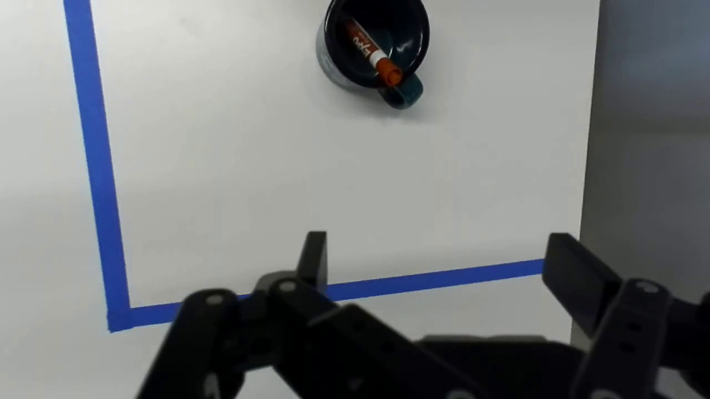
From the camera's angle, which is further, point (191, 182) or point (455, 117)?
point (455, 117)

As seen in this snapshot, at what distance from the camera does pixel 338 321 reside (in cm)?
9.3

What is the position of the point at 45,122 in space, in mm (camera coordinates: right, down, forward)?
(-319, -80, 417)

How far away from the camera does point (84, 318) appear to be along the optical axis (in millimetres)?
464

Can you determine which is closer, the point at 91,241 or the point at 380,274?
the point at 91,241

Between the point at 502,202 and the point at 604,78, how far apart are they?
109.5 centimetres

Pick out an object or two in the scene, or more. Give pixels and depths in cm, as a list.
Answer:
- mug [407,33]: 42.3 cm
- white table [249,167]: 47.5 cm

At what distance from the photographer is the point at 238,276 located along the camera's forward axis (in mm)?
498

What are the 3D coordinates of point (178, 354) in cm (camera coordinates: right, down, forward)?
(-3.9, 3.3, 8.8)

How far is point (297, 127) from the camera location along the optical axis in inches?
18.88

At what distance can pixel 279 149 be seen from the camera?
48.0 centimetres

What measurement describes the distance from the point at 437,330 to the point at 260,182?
0.328 meters

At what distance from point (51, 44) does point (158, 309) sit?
30.3cm

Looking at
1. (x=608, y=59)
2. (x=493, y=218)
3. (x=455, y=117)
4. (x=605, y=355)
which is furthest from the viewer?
(x=608, y=59)

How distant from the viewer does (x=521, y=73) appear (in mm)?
535

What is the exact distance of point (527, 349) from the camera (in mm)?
93

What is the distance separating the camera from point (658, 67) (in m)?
1.201

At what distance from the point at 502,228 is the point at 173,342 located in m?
0.545
